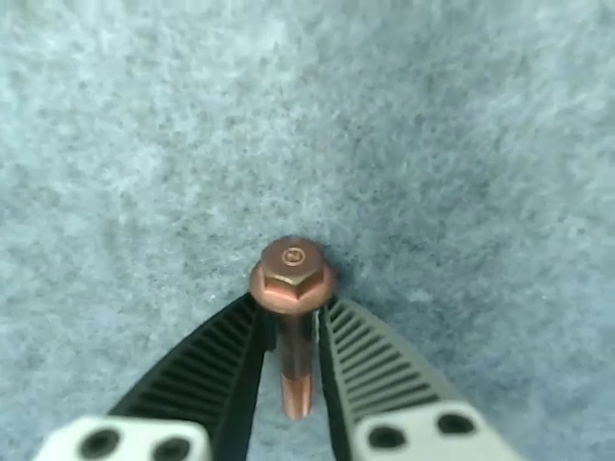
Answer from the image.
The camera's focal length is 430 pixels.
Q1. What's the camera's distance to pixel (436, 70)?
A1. ~3.3 in

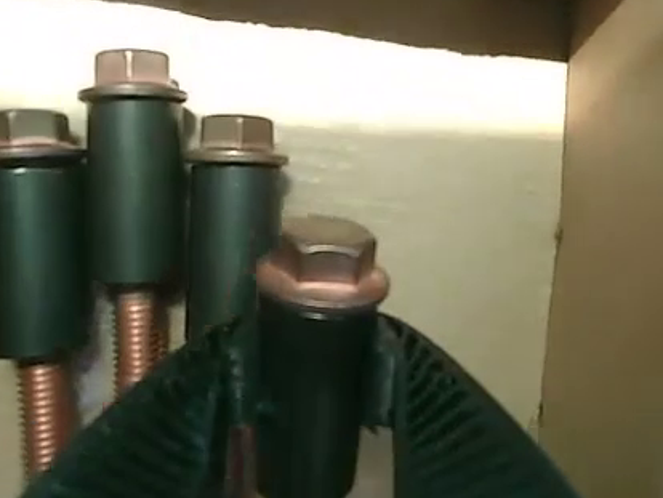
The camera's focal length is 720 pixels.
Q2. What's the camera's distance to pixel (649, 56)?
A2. ~5.3 in

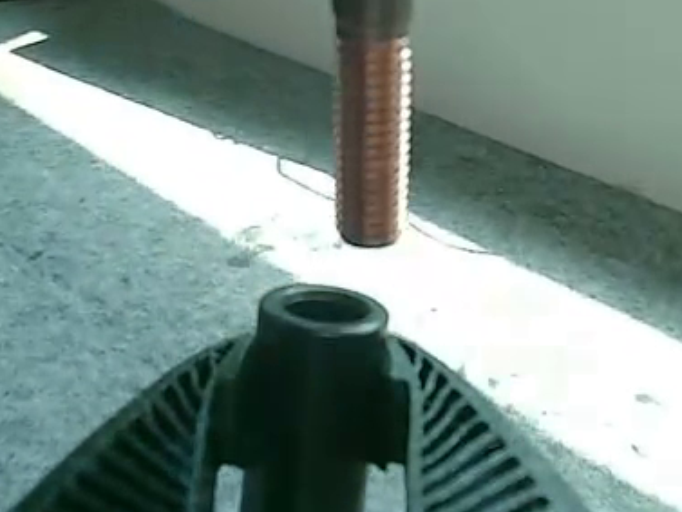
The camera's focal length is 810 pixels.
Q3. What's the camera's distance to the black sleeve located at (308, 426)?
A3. ~4.6 in

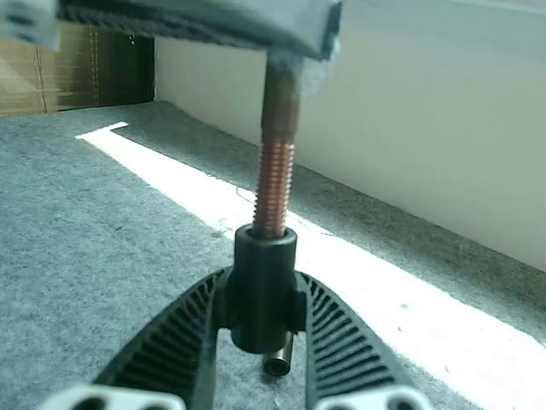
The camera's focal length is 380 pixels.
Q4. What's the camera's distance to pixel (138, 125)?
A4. ~24.8 in

